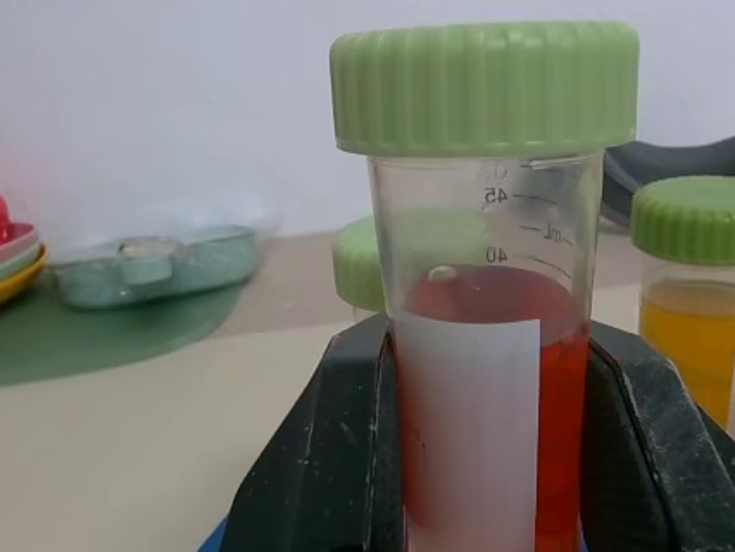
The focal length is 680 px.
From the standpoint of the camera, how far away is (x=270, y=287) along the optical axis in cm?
50.2

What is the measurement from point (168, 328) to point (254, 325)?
2.32 inches

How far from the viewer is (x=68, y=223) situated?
1.965ft

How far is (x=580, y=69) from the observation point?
6.6cm

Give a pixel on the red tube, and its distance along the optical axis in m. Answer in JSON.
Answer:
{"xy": [475, 432], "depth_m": 0.077}

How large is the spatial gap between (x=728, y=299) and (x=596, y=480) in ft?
0.307

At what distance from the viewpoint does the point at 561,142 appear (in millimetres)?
68

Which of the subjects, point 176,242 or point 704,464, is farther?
point 176,242

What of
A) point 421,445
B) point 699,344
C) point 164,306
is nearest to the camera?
point 421,445

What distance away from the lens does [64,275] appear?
19.41 inches

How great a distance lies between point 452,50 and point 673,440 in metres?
0.043

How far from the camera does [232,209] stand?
23.78 inches

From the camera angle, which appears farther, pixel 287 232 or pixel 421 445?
pixel 287 232

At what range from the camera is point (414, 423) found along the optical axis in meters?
0.082

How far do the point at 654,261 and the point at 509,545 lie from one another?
0.304 feet

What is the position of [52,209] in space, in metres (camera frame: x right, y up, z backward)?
(-0.265, 0.056, -0.595)

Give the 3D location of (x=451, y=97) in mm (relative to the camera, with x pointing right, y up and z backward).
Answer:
(8, 18, -66)

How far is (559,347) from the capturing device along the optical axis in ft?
0.248
